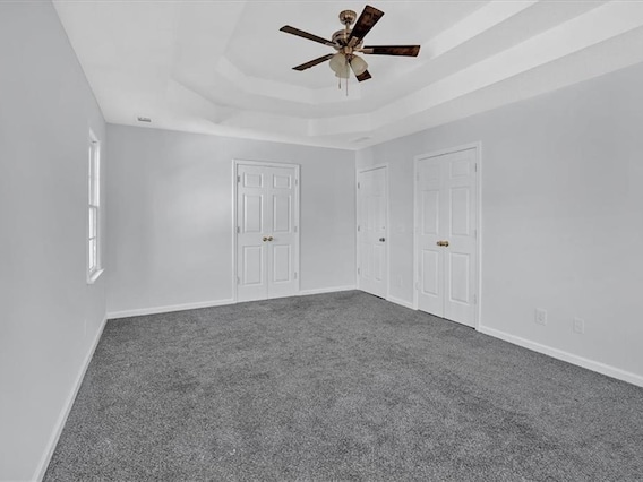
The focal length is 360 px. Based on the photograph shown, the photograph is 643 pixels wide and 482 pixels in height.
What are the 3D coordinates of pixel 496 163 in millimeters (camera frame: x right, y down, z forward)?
(1825, -809, 3692)

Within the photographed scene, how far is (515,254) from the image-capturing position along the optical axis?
3.53m

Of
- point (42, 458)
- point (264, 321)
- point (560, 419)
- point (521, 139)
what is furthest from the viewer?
point (264, 321)

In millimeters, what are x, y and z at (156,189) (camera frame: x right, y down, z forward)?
(-2133, -668, 4709)

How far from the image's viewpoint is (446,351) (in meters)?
3.32

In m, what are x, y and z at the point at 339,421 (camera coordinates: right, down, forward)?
(0.11, 1.10, 2.18)

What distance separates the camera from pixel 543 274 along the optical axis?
3278mm

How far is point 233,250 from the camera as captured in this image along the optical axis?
521 centimetres

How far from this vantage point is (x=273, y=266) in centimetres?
554

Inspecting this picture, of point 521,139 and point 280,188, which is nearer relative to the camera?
point 521,139

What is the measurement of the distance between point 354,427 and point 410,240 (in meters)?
3.18

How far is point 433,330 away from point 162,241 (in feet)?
11.7

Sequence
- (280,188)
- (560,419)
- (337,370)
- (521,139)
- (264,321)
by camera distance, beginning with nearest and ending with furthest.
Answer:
1. (560,419)
2. (337,370)
3. (521,139)
4. (264,321)
5. (280,188)

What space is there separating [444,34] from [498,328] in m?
2.88

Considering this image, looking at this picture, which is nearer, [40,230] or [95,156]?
[40,230]

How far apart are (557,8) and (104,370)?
4.28 metres

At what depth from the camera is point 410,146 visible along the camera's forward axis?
4.86 meters

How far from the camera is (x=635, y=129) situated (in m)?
2.63

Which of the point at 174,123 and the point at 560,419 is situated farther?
the point at 174,123

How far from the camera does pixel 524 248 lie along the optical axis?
136 inches

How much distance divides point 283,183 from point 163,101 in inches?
87.3

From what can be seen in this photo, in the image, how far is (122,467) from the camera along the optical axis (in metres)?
1.80

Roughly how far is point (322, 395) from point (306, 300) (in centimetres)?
292
